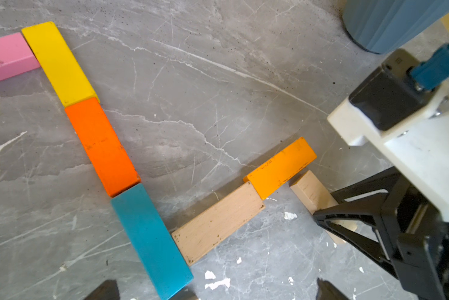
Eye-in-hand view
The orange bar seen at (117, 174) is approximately 0.029 m in width.
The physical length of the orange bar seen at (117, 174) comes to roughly 0.090 m.
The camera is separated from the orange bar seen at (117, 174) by 0.180 m.
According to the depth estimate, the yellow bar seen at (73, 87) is 0.192 m from the camera.
